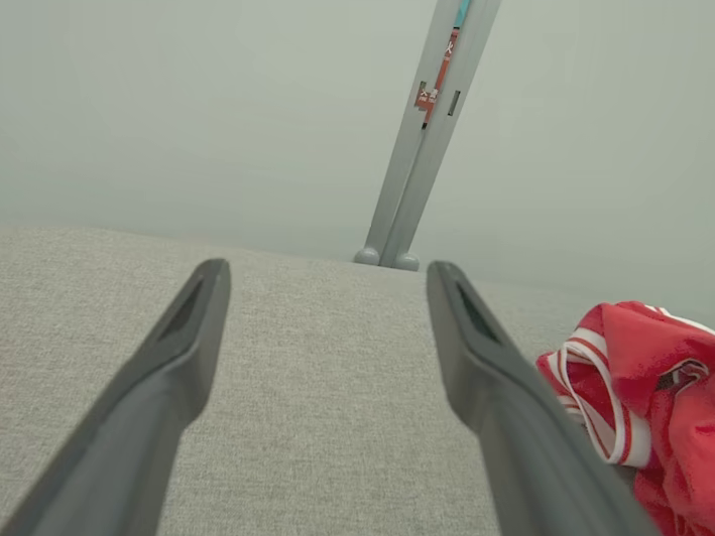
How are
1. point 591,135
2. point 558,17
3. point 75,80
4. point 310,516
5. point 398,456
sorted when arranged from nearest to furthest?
point 310,516, point 398,456, point 75,80, point 558,17, point 591,135

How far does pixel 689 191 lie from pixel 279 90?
663 mm

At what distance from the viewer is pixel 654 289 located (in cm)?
91.3

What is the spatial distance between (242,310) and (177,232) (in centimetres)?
42.2

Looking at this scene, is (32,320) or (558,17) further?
(558,17)

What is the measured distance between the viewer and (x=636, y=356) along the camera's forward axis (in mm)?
270

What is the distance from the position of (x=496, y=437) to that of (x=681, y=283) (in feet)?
3.289

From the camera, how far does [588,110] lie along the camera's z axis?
724 mm

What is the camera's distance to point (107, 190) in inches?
26.04

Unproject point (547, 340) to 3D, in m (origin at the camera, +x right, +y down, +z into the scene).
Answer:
(0.153, 0.058, 0.419)

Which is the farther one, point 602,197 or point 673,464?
point 602,197

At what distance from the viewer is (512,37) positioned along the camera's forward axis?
65.5 cm

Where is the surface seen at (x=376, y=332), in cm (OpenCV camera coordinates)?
(1.3, 4.7, 36.4)

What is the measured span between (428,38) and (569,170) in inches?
11.86

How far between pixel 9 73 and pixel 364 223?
521 mm

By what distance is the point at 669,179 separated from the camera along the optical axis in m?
0.803

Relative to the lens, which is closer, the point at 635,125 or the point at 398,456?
the point at 398,456

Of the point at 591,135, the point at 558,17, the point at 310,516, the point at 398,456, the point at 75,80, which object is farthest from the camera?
the point at 591,135

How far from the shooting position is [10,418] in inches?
8.79

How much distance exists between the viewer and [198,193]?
0.688 m

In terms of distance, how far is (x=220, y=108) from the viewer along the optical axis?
2.073 ft

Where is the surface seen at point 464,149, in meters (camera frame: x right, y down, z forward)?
(0.153, -0.173, 0.724)

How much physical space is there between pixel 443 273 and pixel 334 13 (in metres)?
0.594
